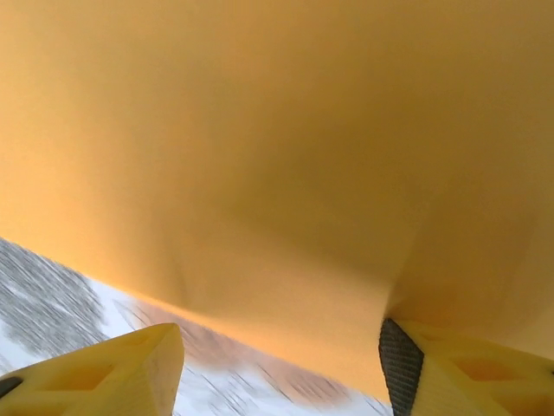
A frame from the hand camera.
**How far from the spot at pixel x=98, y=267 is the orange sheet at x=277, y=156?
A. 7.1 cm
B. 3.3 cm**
A.

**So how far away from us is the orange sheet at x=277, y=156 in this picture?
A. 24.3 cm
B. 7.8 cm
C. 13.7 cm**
B.

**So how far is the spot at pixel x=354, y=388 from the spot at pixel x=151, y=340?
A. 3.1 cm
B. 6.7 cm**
B.

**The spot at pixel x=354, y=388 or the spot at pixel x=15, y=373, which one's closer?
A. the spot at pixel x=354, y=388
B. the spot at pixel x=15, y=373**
B.

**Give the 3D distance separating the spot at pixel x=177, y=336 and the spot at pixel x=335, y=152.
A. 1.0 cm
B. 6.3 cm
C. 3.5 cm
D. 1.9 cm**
B.

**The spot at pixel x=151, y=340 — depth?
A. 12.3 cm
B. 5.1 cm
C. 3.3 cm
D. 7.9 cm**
D.

